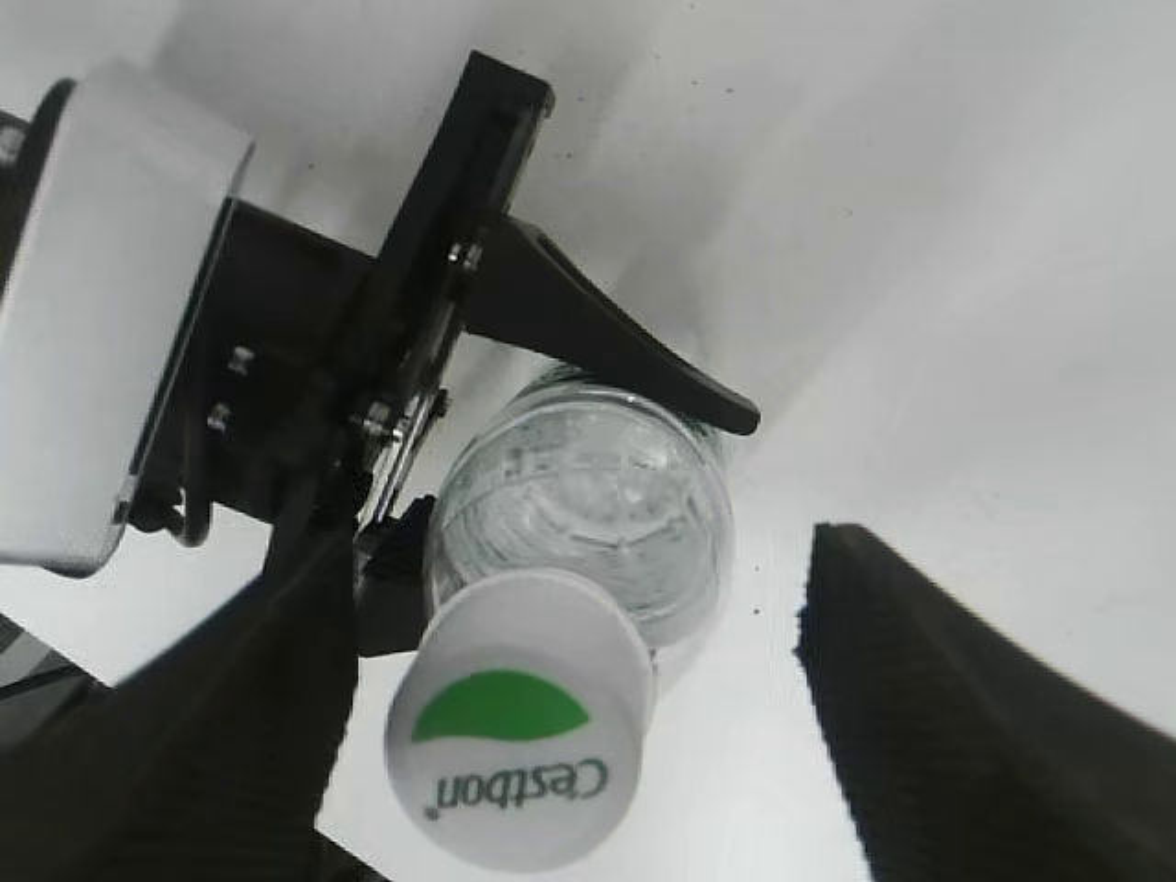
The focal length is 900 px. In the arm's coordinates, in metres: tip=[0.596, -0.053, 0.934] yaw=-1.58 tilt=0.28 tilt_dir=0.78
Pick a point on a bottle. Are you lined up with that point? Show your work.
Bottle: at (585, 487)
Going straight down, the gripper lands at: (583, 596)
Error right in the image ≈ -0.010 m
Error up in the image ≈ -0.003 m
Image right, in the arm's axes = (cos(yaw), sin(yaw)) = (cos(-1.58), sin(-1.58)) = (-0.009, -1.000)
Image up, in the arm's axes = (-sin(yaw), cos(yaw)) = (1.000, -0.009)
Move = error right × image right + error up × image up = -0.010 × (-0.009, -1.000) + (-0.003) × (1.000, -0.009) = (-0.003, 0.010) m
Goal = tip + move = (0.596, -0.053) + (-0.003, 0.010) = (0.593, -0.043) m
Length of the move = √((-0.003)² + 0.010²) = 0.010 m
Lined up (within 0.02 m)? 0.010 < 0.02, so yes
